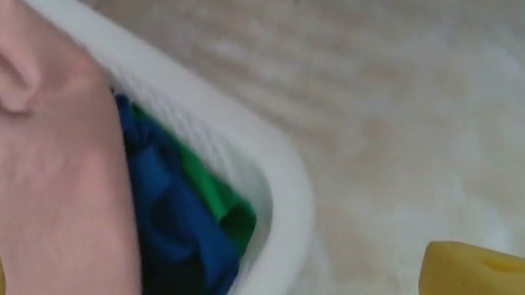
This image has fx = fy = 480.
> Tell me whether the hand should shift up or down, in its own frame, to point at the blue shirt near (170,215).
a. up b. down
b
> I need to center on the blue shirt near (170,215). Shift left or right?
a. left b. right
a
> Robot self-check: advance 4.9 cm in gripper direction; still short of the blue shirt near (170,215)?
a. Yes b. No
a
